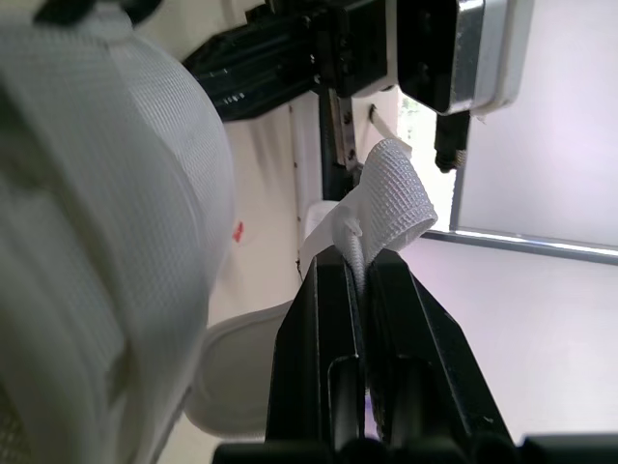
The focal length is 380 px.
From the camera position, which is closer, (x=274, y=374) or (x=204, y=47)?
(x=274, y=374)

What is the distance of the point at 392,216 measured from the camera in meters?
0.081

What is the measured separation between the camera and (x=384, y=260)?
77mm

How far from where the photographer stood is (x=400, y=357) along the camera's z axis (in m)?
0.061

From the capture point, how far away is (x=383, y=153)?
0.308 feet

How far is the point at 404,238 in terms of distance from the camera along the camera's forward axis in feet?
0.274

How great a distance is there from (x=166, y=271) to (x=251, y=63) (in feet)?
0.312

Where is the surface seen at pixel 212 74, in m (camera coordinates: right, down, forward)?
(-0.034, -0.055, 0.129)

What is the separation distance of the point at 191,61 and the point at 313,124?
0.542ft

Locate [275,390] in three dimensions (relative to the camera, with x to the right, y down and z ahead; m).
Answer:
(-0.006, 0.025, 0.062)

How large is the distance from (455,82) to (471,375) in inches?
3.80

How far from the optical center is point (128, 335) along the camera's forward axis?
0.220ft

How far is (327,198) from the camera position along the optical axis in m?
0.318

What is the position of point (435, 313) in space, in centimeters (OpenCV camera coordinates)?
(2.3, 1.5, 7.0)

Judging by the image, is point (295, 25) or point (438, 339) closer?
point (438, 339)

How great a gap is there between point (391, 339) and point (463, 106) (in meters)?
0.098

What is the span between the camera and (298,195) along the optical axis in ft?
1.057

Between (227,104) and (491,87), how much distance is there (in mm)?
91

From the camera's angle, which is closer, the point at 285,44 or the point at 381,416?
the point at 381,416

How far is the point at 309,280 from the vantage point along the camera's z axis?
3.01 inches
